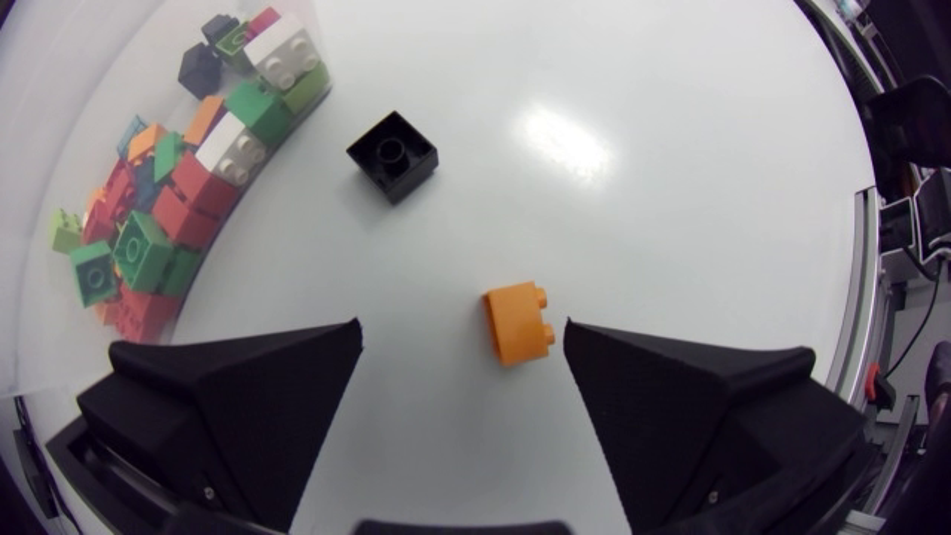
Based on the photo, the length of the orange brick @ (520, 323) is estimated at 3 centimetres.
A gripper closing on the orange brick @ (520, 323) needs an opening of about 2 centimetres.
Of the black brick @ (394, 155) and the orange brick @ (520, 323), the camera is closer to the orange brick.
